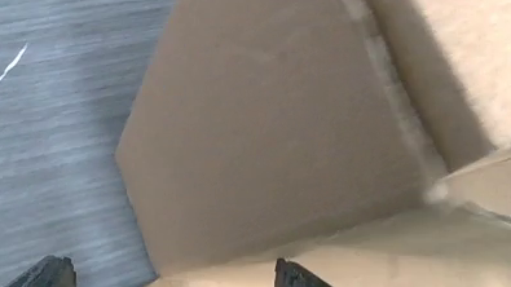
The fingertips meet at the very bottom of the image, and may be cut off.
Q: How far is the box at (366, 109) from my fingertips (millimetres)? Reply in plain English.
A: The distance from the fingertips to the box at (366, 109) is 83 millimetres.
